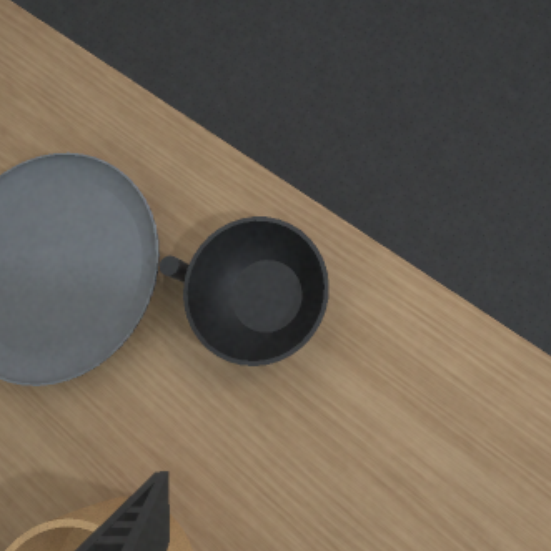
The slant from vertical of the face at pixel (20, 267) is 90°.
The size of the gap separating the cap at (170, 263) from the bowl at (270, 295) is 11 millimetres.
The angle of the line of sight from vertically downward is 16°.
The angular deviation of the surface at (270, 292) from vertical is 90°.
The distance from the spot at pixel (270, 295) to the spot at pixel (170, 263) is 71 millimetres.
